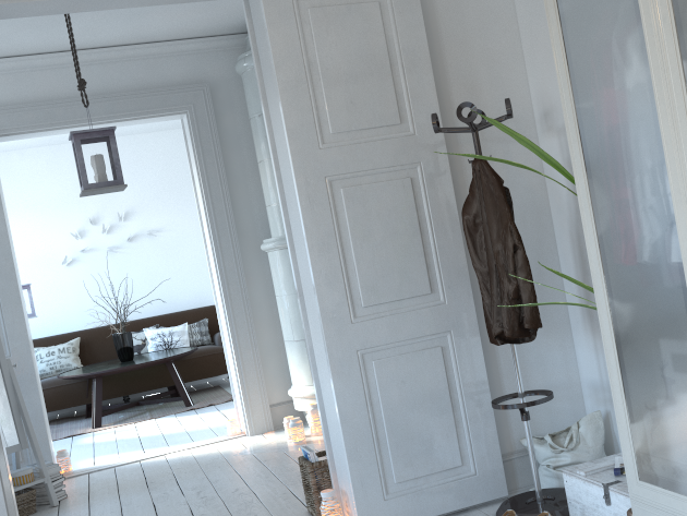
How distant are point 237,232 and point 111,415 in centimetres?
340

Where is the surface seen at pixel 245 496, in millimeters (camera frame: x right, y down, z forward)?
(-509, 1252, 5105)

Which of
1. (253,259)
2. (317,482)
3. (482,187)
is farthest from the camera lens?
(253,259)

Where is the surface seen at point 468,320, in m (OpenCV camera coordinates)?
(0.53, 0.26, 4.07)

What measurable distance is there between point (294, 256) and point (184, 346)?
6.17m

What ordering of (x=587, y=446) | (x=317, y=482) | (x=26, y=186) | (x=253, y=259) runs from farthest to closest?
(x=26, y=186)
(x=253, y=259)
(x=317, y=482)
(x=587, y=446)

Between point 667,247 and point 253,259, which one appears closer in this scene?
point 667,247

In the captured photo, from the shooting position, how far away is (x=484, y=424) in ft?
13.4

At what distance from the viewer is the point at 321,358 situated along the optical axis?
161 inches

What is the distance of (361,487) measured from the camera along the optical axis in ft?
12.9

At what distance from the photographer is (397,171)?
4.02 m

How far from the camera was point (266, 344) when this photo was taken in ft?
23.0

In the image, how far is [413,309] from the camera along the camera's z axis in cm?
401

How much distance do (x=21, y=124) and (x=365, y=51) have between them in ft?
11.2

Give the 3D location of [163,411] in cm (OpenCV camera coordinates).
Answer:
(-166, 142, 907)

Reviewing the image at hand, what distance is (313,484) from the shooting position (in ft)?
14.3

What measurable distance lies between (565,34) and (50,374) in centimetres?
659

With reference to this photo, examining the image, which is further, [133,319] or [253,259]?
[133,319]

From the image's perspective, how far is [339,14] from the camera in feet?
13.0

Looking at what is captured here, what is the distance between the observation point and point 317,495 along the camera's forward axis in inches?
172

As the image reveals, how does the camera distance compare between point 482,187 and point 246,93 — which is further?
point 246,93

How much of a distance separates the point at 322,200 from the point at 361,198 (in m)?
0.16

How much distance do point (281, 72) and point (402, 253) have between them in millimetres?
879
